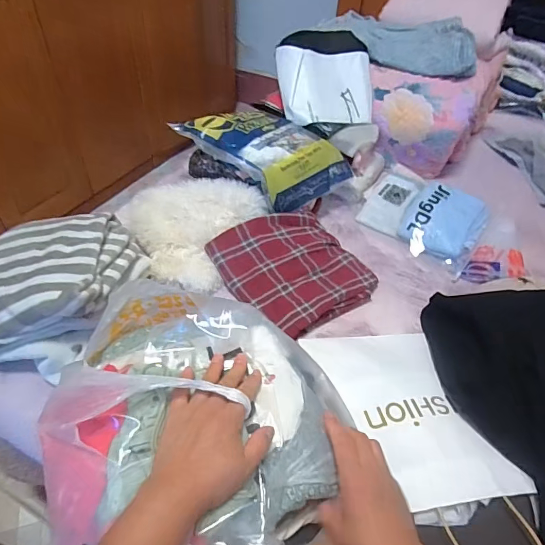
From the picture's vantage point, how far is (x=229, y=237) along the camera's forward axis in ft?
2.830

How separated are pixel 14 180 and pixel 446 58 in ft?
4.368

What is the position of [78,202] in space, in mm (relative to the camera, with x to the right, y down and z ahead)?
(-749, -272, 1587)

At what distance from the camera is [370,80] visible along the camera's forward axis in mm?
1108

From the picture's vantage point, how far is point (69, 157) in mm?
1472

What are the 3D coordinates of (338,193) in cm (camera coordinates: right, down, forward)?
(17.2, -20.5, 107.3)

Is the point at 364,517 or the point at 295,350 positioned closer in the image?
the point at 364,517

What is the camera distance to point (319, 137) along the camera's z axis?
998 millimetres

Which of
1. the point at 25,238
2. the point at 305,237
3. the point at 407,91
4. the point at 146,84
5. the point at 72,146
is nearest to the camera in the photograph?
the point at 25,238

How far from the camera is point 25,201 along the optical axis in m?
1.363

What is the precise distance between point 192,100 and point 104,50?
1.716ft

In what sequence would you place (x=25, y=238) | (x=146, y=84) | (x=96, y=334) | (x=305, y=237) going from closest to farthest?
(x=96, y=334)
(x=25, y=238)
(x=305, y=237)
(x=146, y=84)

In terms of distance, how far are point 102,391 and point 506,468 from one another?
535 mm

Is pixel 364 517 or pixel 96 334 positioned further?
pixel 96 334

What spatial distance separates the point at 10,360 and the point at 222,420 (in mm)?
443

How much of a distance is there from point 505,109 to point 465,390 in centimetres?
137.4

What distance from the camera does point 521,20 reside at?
1508mm

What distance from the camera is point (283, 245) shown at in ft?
2.854

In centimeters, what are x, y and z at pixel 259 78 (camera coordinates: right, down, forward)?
(-7.1, -104.8, 221.4)

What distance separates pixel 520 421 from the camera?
603mm

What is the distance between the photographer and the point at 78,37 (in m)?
1.358

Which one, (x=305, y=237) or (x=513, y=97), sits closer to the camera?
(x=305, y=237)

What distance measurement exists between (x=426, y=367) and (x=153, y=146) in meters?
1.522
